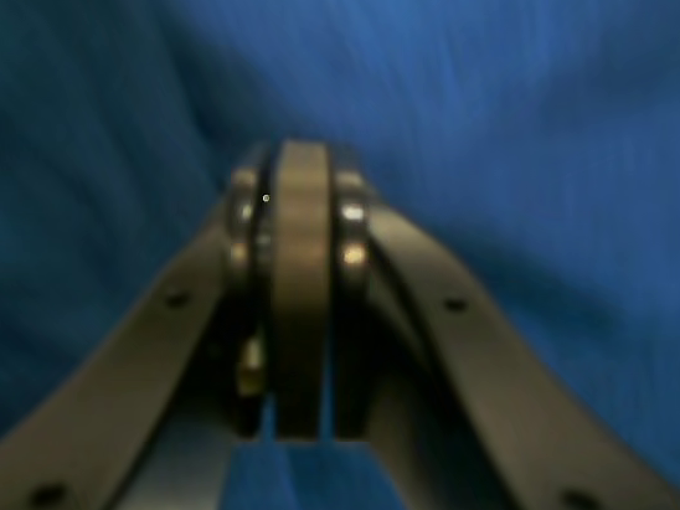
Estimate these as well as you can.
the point at (513, 67) distance from lens (meters): 0.185
the point at (597, 123) minus the point at (279, 206) depth (meters): 0.091
the point at (58, 319) distance from lens (meters): 0.191
